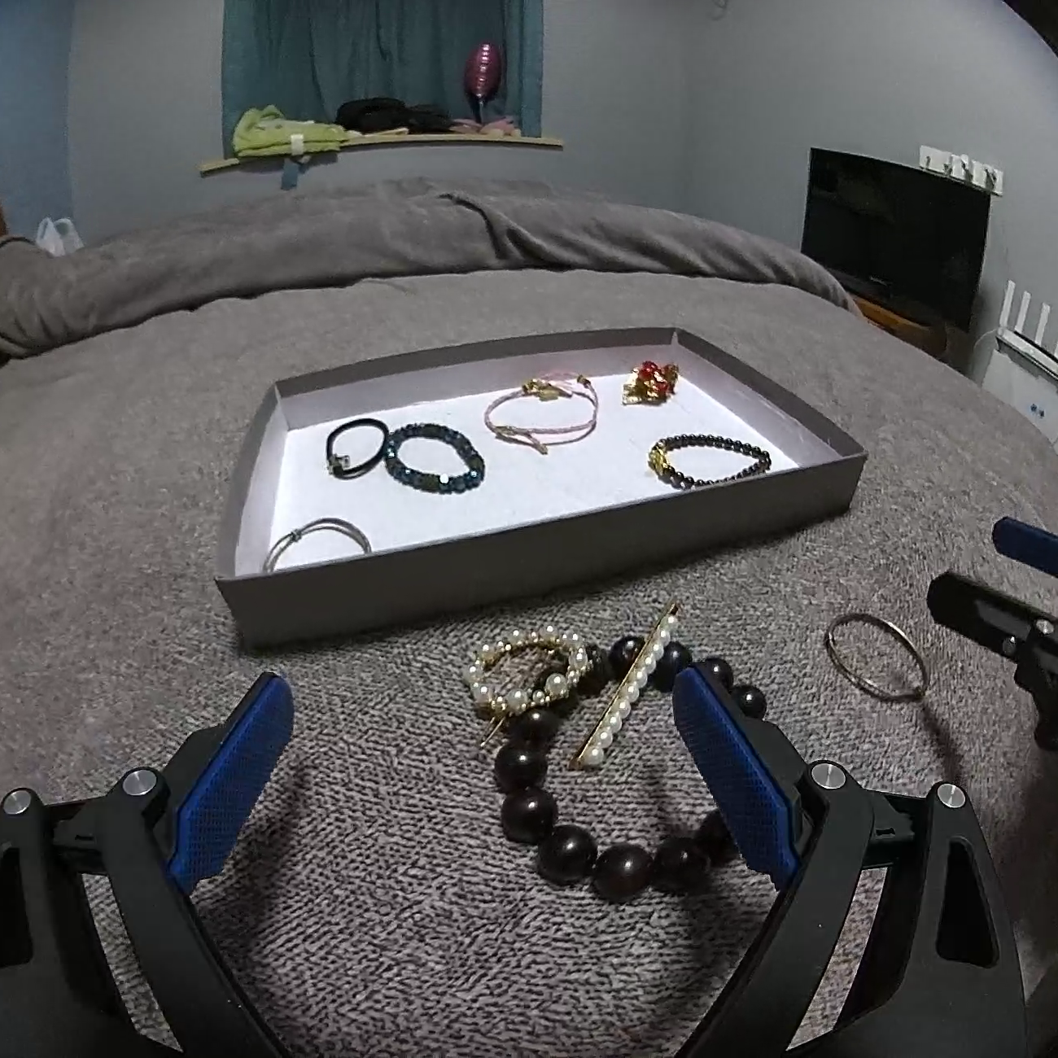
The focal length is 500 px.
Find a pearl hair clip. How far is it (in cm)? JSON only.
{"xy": [500, 703], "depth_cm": 14.0}
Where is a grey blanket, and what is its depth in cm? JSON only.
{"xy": [387, 872], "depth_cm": 10.4}
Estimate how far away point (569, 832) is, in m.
0.106
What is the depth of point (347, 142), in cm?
159.3
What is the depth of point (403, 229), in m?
0.643
